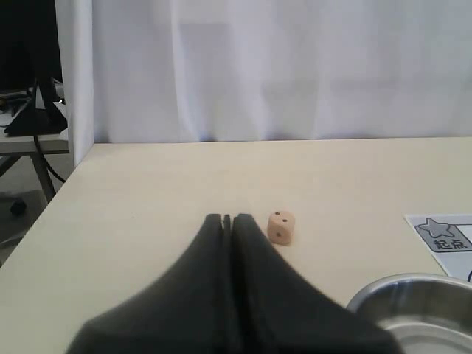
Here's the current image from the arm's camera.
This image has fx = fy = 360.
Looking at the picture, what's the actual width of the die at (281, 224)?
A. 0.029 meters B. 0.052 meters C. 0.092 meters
A.
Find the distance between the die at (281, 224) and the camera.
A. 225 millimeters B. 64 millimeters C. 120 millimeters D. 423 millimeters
D.
